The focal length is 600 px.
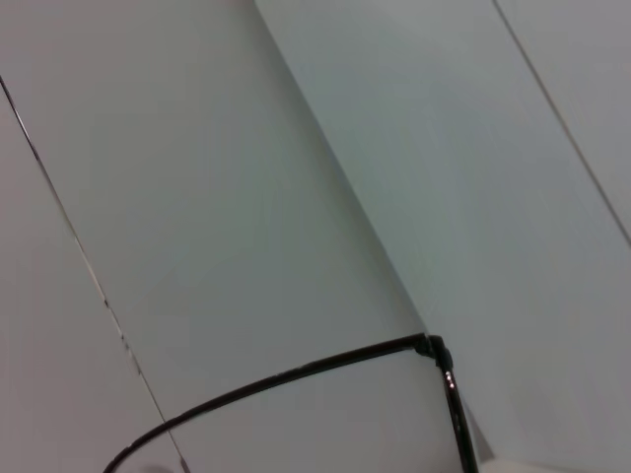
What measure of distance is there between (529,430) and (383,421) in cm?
18.7

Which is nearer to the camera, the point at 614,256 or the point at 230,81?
the point at 614,256

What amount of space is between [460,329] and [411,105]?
0.918ft

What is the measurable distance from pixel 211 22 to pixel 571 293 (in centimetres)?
52.1

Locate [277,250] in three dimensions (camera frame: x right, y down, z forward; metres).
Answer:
(-0.057, 0.016, 0.760)

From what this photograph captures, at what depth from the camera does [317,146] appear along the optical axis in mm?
781

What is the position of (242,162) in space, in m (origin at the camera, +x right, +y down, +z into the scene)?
(-0.100, -0.096, 0.749)

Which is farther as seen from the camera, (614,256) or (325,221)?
(325,221)

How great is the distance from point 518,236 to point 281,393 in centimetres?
35.8

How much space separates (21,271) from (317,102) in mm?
398

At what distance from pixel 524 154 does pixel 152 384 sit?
487 millimetres

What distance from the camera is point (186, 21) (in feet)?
2.403

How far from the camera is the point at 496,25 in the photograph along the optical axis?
0.530m

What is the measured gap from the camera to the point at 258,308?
29.51 inches

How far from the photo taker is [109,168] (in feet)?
2.300

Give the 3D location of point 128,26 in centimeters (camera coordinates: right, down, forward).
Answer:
(-22.8, -25.0, 71.0)

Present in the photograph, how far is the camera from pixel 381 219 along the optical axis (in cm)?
76.0

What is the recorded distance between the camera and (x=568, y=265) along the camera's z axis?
23.15 inches

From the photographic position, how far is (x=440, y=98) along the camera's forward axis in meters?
0.613

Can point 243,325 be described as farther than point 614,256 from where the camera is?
Yes

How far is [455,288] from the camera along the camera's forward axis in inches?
27.91
